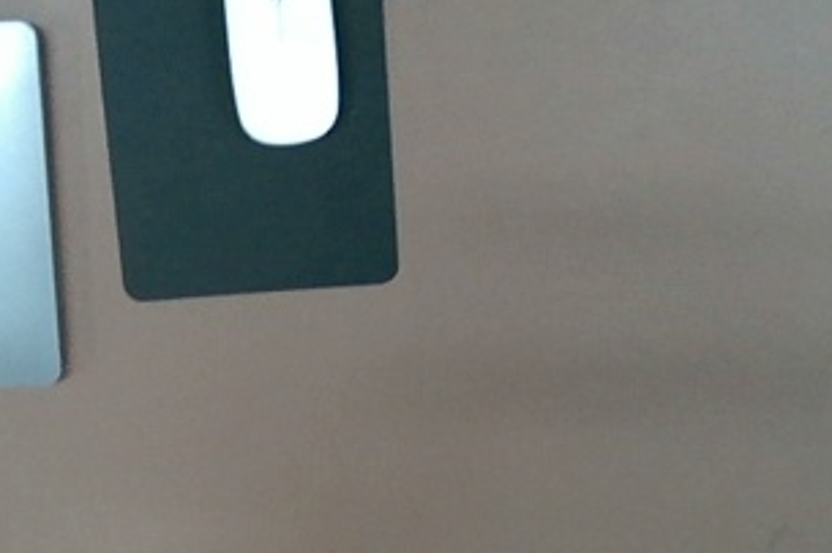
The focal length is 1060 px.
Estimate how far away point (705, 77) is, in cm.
61.1
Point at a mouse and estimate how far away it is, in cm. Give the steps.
Position in the image: (279, 17)
Opposite edges: (227, 45), (333, 34)
Apparent size = sqrt((333 - 227)^2 + (45 - 34)^2) = 107 px
Physical size ≈ 5.9 cm
Depth = focal length * physical size / apparent size = 1060 * 5.9 / 107 = 58.4 cm
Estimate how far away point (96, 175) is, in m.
0.617
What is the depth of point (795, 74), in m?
0.611
